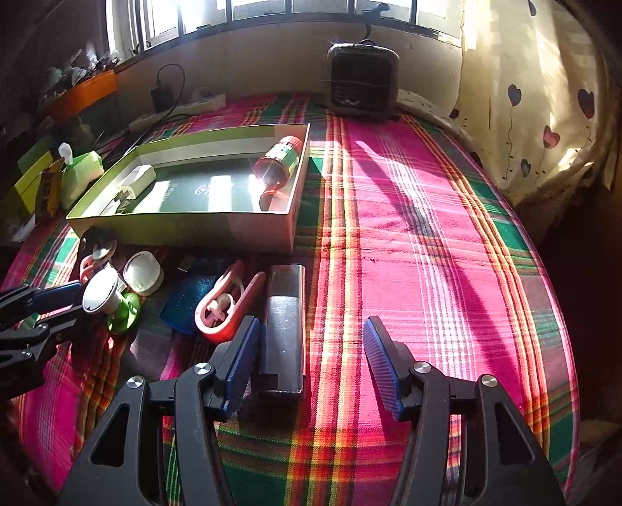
depth from camera for the spot at (294, 246)
A. 6.1 centimetres
B. 3.8 centimetres
C. 16.1 centimetres
D. 10.0 centimetres
C
Distance of the spot at (385, 122) relative to the spot at (423, 386)?
A. 14.0 centimetres
B. 65.5 centimetres
C. 23.4 centimetres
D. 39.1 centimetres
D
Work out how far the spot at (404, 139) is from the camera's viewpoint.
A. 17.1 centimetres
B. 28.9 centimetres
C. 48.9 centimetres
D. 82.8 centimetres
B
Tell me how far into the scene the spot at (422, 386) sits, measured from the camera.
A. 4.1 centimetres
B. 1.6 centimetres
C. 6.6 centimetres
D. 2.6 centimetres
C
Tell me whether the spot at (173, 189) is closer to the camera than the cloth at pixel (408, 234).
A. No
B. Yes
A
Check which of the spot at (385, 122) and the spot at (356, 234) is farther from the camera.
A. the spot at (356, 234)
B. the spot at (385, 122)
B
What's the z-distance of the spot at (423, 386) from the camera?
A. 6.5 centimetres
B. 3.3 centimetres
C. 13.0 centimetres
A
The spot at (422, 386) from the cloth at pixel (408, 234), distance?
A. 7.0 centimetres
B. 12.5 centimetres
C. 4.0 centimetres
D. 2.2 centimetres
B
